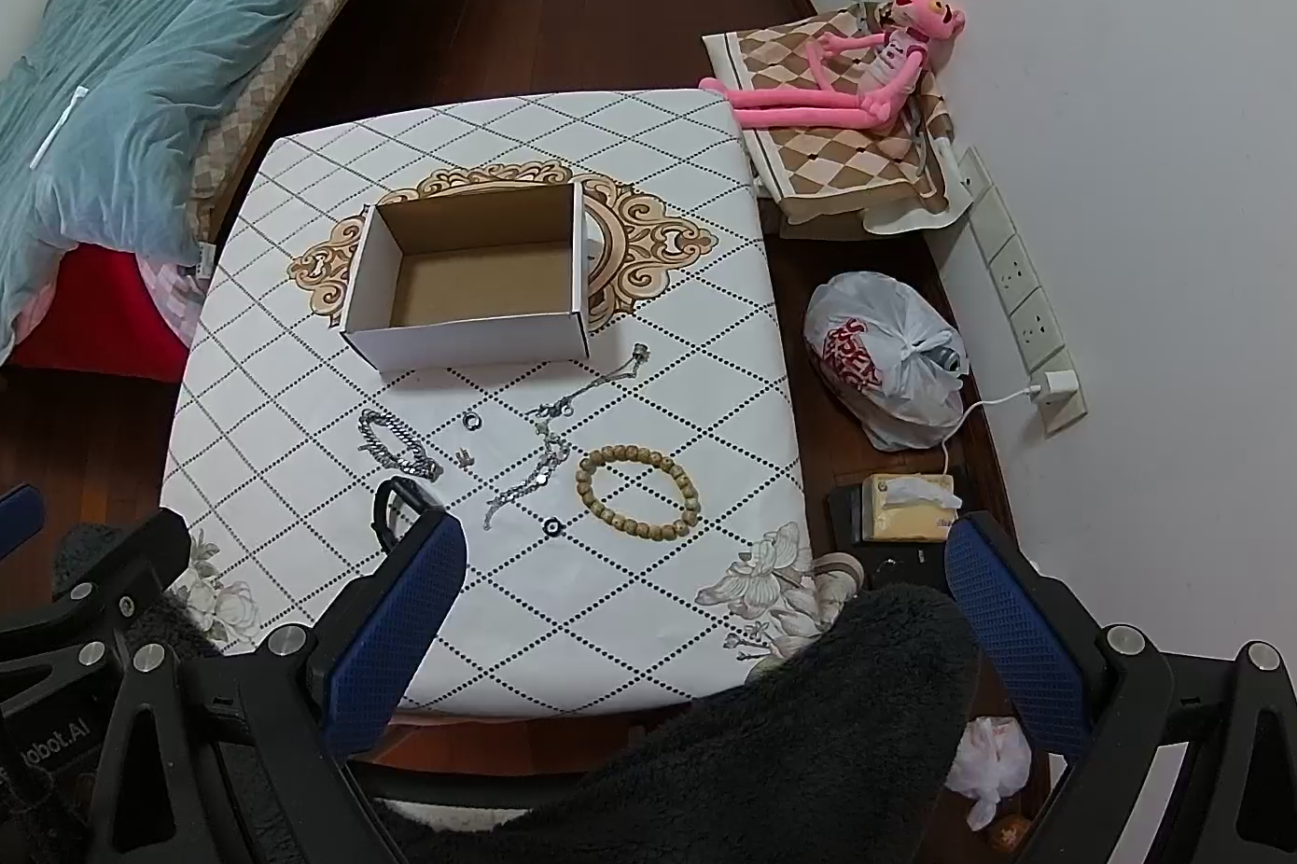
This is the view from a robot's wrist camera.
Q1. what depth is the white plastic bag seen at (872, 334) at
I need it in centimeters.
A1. approx. 76.7 centimeters

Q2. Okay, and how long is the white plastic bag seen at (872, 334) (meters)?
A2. approx. 0.308 meters

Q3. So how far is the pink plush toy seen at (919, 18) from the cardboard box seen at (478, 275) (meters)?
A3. approx. 0.745 meters

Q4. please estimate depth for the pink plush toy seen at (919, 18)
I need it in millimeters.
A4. approx. 738 millimeters

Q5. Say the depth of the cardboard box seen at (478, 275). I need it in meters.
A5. approx. 0.459 meters

